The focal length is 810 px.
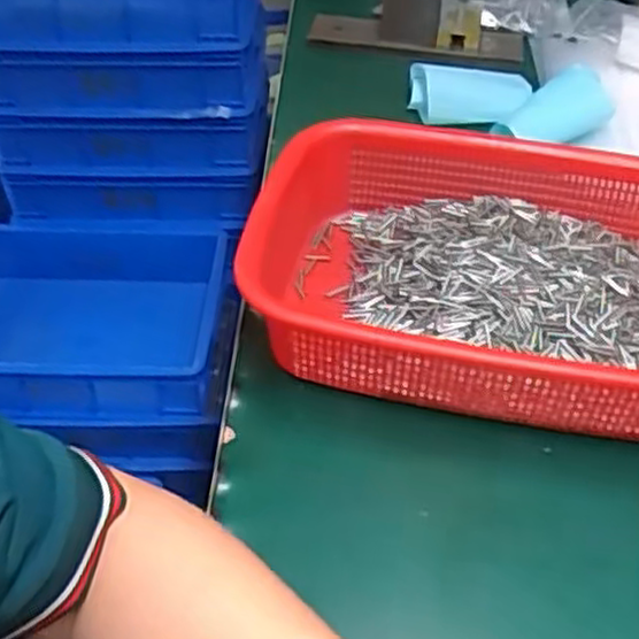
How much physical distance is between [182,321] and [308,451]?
3.019 feet

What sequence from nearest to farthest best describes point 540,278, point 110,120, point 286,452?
point 286,452, point 540,278, point 110,120

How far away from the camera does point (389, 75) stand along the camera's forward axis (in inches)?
31.14

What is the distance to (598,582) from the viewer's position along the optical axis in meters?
0.405

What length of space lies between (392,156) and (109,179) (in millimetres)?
766

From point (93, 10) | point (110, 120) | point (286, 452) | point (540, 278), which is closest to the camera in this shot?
point (286, 452)

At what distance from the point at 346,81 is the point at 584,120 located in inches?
9.92

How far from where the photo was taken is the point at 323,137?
545 mm

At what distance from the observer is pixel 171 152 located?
119.8cm

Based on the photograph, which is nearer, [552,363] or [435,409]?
[552,363]

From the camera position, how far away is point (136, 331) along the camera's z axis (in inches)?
53.10

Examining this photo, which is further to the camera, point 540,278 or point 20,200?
point 20,200

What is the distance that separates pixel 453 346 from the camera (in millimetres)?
416

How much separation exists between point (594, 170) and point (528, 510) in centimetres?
23.9

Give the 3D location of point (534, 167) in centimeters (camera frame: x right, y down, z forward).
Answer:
(14.8, -10.5, 55.1)

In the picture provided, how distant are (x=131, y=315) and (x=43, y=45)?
1.495ft

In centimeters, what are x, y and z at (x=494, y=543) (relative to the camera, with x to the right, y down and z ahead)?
(8.8, 11.2, 42.1)

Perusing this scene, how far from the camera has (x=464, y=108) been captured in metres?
0.691

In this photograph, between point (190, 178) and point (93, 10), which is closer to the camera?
point (93, 10)

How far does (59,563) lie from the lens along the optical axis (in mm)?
336

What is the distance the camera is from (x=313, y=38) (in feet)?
2.677

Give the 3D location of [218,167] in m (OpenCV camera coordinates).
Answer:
(-0.151, -0.229, 1.207)

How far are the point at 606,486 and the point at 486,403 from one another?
7.5 centimetres
